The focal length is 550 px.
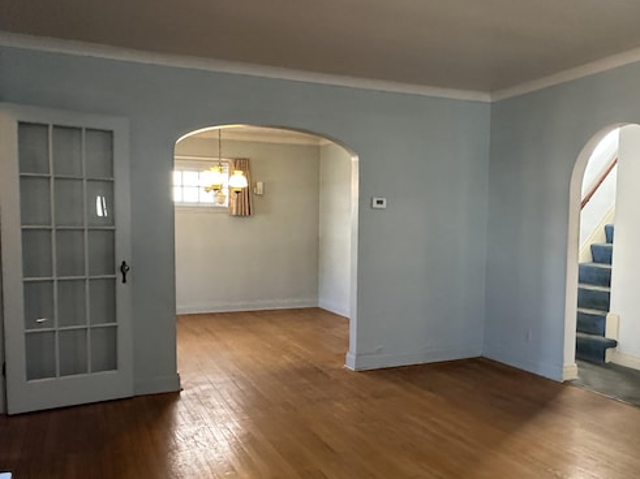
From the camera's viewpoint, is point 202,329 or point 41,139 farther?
point 202,329

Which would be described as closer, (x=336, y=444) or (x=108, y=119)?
(x=336, y=444)

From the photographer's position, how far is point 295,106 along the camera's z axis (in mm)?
5026

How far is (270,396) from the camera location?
14.5 ft

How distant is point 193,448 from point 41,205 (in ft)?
7.08

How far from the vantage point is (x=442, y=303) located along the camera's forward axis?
5.61 meters

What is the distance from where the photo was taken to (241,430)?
3.71m

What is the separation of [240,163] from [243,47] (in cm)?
427

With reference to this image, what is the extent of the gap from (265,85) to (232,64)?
327 millimetres

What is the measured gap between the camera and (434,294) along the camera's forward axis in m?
5.58

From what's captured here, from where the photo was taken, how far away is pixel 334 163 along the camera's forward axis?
8.72m

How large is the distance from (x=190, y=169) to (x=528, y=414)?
20.1ft

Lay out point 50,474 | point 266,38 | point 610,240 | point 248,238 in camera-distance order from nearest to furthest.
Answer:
point 50,474
point 266,38
point 610,240
point 248,238

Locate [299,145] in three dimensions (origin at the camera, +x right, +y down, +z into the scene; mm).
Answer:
(-328, -1512, 9019)

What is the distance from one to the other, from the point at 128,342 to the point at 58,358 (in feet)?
1.66

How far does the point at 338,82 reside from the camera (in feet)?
16.8

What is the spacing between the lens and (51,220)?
13.8 ft

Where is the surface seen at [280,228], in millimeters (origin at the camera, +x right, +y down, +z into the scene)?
(-622, -172, 8961)

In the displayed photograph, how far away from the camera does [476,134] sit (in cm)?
569

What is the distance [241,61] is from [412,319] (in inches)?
113

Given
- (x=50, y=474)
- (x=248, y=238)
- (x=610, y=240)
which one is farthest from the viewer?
(x=248, y=238)

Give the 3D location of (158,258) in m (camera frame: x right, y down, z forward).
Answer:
(-1.31, 0.16, 4.58)

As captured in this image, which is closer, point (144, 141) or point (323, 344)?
point (144, 141)
